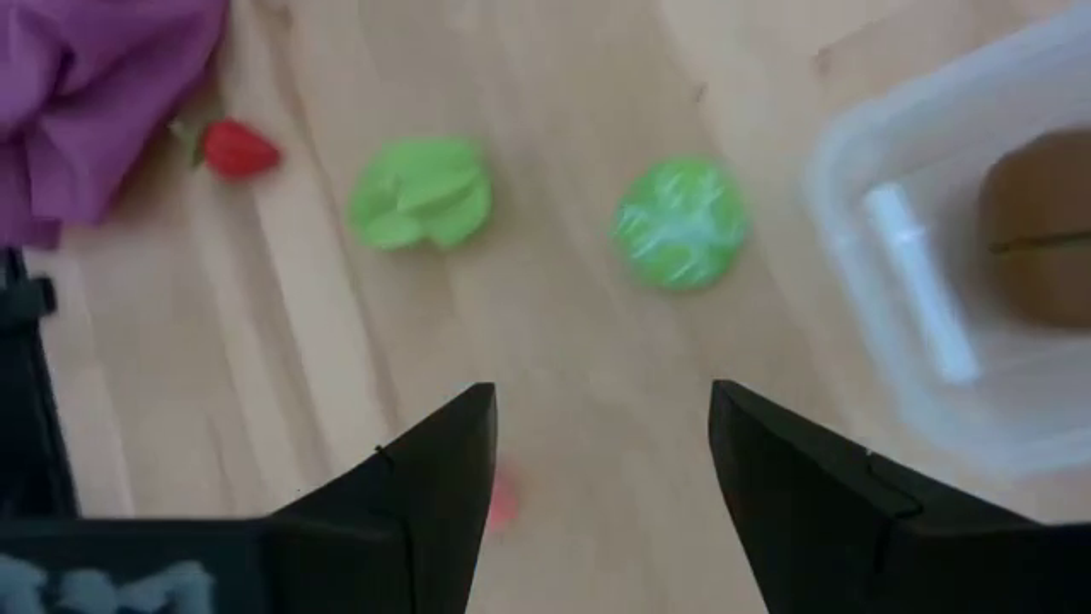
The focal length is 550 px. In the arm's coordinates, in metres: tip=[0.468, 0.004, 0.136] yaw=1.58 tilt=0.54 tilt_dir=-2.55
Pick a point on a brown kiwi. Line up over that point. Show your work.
Brown kiwi: at (1044, 248)
Going straight down, the gripper lands at: (673, 379)
Offset right in the image ~ 0.116 m
Offset up in the image ~ 0.042 m
Image right, in the arm's axes = (cos(yaw), sin(yaw)) = (cos(1.58), sin(1.58)) = (-0.009, 1.000)
Image up, in the arm's axes = (-sin(yaw), cos(yaw)) = (-1.000, -0.009)
Move = offset right * image right + offset up * image up = 0.116 * (-0.009, 1.000) + 0.042 * (-1.000, -0.009) = (-0.043, 0.116) m
New position = tip + move = (0.468, 0.004) + (-0.043, 0.116) = (0.425, 0.120) m
Distance to move = sqrt((-0.043)**2 + 0.116**2) = 0.124 m
Already lined up (within 0.02 m)? 0.124 >= 0.02, so no
